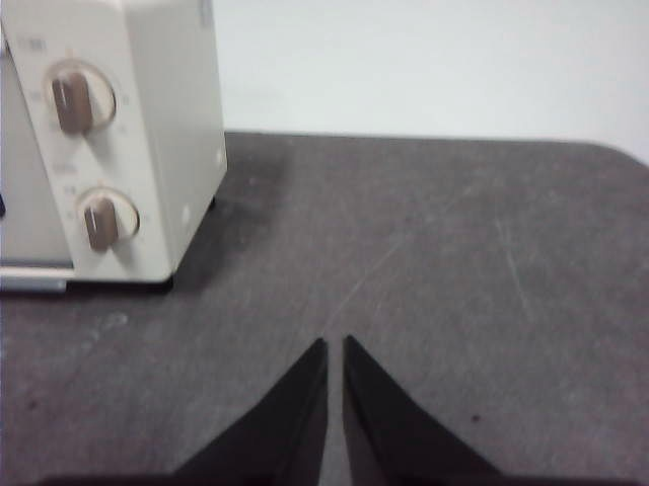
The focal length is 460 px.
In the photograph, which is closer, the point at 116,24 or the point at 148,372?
the point at 116,24

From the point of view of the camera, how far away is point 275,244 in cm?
41.8

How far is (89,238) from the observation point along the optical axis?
0.901ft

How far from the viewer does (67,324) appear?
12.37 inches

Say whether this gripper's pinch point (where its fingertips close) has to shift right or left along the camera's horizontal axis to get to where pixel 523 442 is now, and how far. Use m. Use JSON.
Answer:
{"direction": "right", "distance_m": 0.103}

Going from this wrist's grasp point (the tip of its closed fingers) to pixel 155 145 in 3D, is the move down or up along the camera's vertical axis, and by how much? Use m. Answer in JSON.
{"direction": "up", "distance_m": 0.088}

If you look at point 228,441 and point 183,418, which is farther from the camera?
point 183,418

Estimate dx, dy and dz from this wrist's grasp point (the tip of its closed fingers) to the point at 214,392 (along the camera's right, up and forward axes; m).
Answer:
(-0.071, -0.059, 0.147)

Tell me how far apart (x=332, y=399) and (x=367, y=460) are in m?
0.194

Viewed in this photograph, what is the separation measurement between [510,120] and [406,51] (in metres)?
0.194

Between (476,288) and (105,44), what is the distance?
0.304 m

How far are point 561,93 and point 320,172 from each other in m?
0.389

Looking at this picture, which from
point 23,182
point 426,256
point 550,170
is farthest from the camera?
point 550,170

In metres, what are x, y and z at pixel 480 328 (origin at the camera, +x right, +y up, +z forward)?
(0.106, -0.063, 0.330)

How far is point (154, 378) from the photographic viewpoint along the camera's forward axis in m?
0.277

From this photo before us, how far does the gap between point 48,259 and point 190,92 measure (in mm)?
152

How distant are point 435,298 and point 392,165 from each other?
28.5 cm

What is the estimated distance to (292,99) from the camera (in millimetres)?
685

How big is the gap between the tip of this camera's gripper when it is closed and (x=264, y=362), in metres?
0.181

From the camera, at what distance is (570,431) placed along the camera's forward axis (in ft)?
0.848

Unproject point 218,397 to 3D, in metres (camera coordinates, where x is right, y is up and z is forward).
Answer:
(-0.066, -0.091, 0.267)

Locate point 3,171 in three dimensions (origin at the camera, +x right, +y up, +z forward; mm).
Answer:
(-198, 42, 275)

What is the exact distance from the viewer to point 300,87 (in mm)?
677

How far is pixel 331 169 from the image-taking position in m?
0.584

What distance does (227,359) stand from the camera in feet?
0.960

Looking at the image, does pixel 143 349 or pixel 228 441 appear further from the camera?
pixel 143 349

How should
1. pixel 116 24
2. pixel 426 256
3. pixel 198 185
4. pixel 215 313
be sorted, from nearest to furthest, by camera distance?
pixel 116 24 < pixel 215 313 < pixel 198 185 < pixel 426 256
